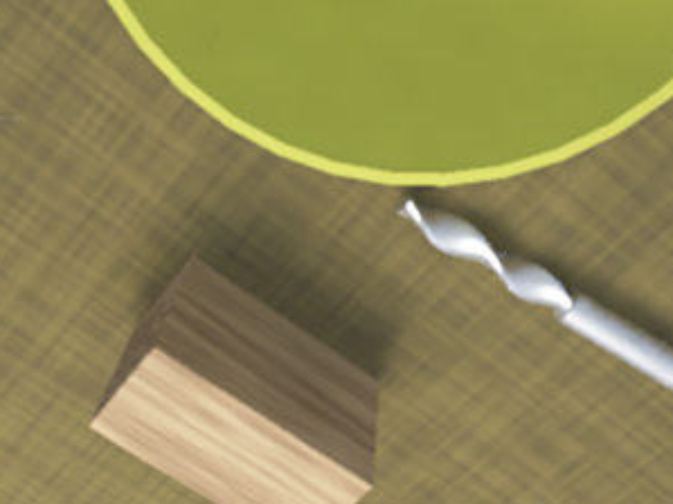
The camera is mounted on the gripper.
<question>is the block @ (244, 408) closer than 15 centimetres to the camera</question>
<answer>no</answer>
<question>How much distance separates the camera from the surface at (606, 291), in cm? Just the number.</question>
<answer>32</answer>
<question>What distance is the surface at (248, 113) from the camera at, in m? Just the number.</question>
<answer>0.23</answer>
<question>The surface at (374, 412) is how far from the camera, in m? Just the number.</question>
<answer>0.33</answer>
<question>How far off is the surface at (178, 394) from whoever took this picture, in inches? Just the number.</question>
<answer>11</answer>
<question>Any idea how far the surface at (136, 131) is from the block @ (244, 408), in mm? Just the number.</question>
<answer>95</answer>
